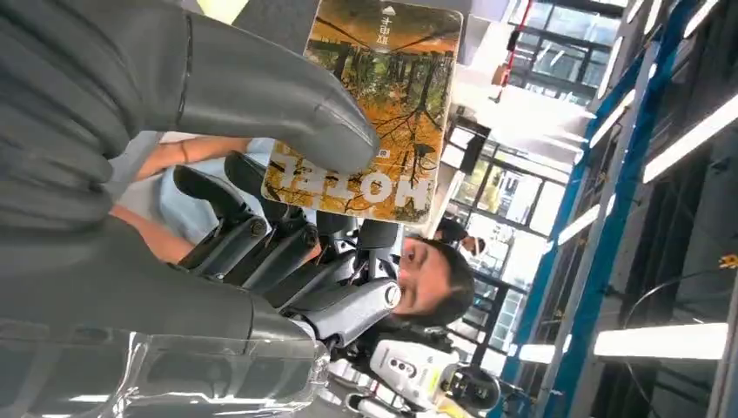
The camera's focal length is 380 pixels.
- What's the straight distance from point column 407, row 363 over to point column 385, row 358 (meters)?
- It comes to 0.11m.
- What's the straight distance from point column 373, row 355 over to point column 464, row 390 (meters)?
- It comes to 0.48m.
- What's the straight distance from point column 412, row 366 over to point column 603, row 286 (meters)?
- It comes to 3.02m.
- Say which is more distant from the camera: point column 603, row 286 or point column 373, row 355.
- Point column 603, row 286, by depth.
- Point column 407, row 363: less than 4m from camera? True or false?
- true
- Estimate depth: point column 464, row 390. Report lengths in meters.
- About 1.83m.
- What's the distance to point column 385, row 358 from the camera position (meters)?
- 1.81m.
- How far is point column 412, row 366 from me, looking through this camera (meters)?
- That's 1.78m.
